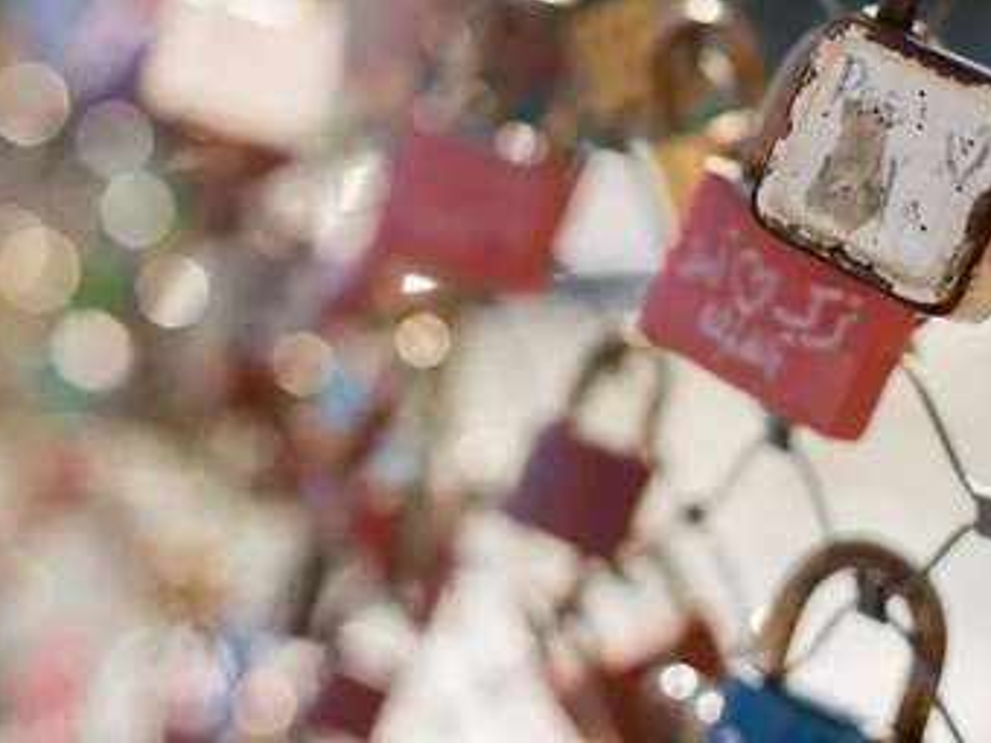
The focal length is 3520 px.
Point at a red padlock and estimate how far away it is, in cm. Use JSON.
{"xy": [773, 304], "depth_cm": 66.9}
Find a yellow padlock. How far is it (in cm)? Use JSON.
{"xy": [619, 10], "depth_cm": 81.7}
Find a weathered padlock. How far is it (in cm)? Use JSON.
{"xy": [919, 141], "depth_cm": 59.7}
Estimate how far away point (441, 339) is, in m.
0.989
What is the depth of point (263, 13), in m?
1.040
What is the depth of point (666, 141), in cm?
79.0
